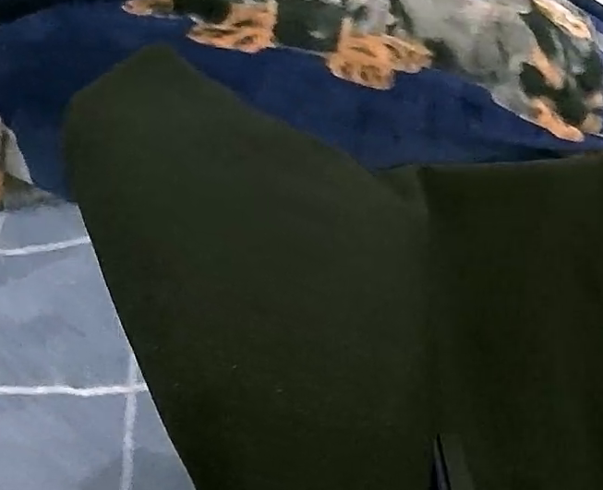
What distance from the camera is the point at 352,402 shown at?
10.7cm

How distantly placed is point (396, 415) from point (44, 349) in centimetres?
26.1

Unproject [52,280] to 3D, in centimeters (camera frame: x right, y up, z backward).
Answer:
(-16.5, -2.0, -34.9)

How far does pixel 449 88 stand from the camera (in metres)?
0.426

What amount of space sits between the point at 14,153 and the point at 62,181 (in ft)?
0.145

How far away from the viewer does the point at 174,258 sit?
118 millimetres

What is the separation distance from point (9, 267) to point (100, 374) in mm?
120

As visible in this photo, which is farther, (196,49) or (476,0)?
(476,0)

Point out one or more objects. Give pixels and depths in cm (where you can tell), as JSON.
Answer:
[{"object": "black pants", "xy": [340, 320]}, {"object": "dog-print blanket", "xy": [378, 42], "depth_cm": 42.2}]

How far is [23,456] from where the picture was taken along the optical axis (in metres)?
0.249

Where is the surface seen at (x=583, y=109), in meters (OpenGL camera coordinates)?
(0.257, 0.132, -0.473)

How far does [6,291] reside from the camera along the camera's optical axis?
33.7 cm

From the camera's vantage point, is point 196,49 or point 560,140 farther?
point 560,140

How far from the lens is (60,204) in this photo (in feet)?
1.347

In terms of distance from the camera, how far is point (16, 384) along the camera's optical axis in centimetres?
28.3

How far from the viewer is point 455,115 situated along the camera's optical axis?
1.418 feet

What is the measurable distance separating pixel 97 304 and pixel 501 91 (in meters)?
0.349

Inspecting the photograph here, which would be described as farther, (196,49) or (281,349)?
(196,49)
